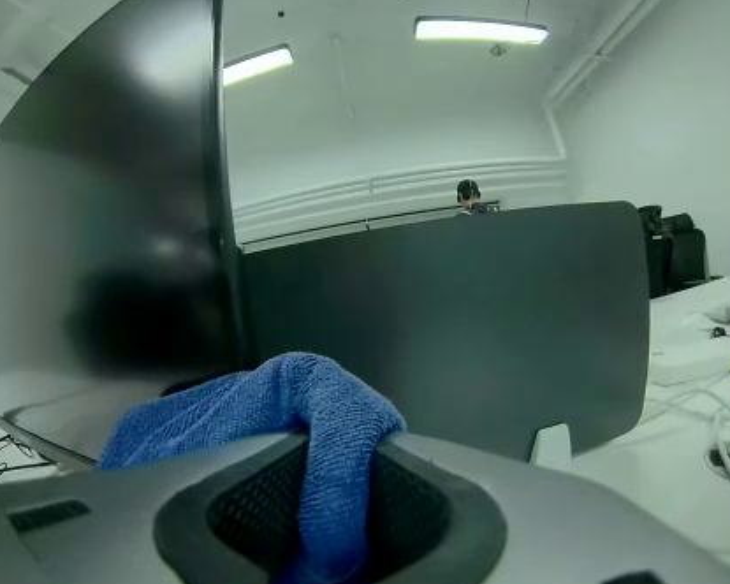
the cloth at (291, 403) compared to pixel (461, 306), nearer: The cloth at (291, 403).
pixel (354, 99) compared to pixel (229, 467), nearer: Pixel (229, 467).
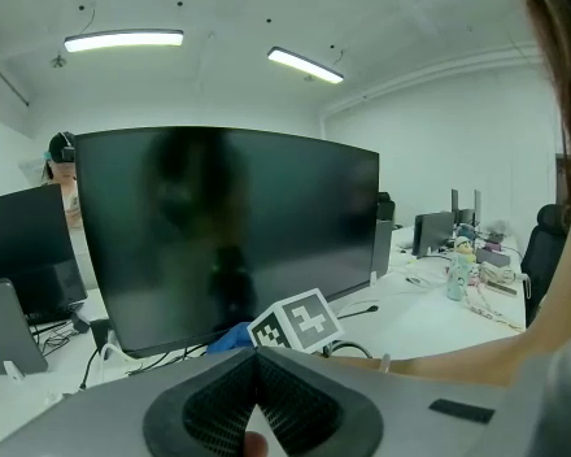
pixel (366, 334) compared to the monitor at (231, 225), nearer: The monitor at (231, 225).
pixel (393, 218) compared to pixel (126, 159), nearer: Pixel (126, 159).
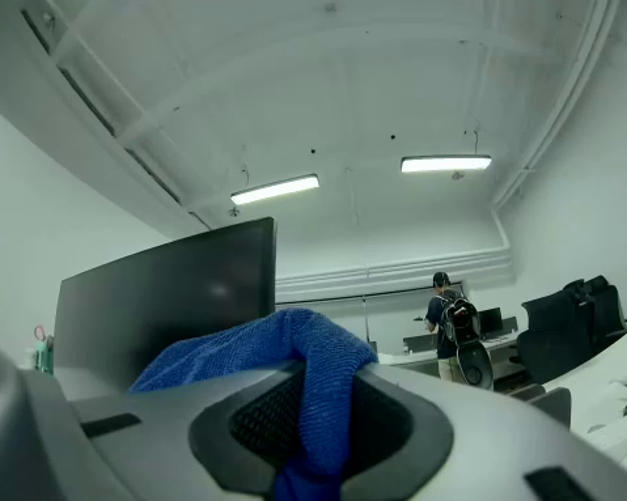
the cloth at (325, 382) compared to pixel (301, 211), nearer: The cloth at (325, 382).
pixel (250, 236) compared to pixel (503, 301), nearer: Pixel (250, 236).
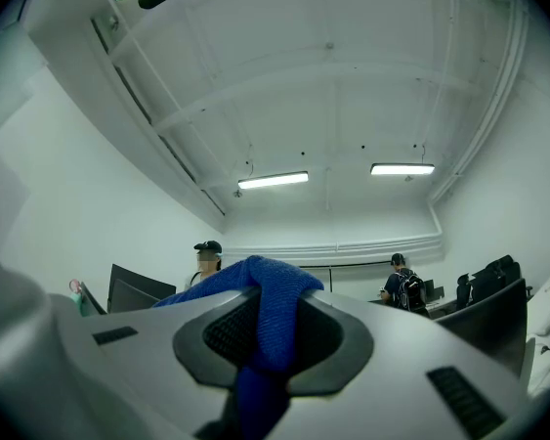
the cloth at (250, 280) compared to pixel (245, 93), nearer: The cloth at (250, 280).
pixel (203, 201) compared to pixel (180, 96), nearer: Pixel (180, 96).
